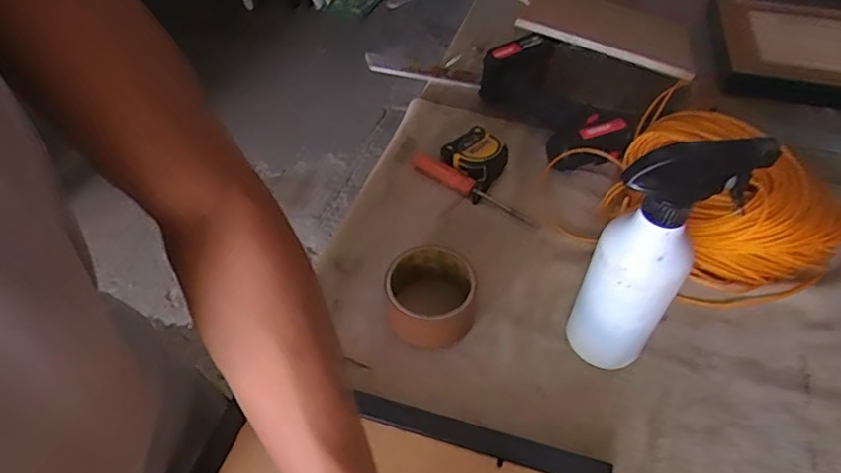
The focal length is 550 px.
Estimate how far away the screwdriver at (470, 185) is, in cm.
65.7
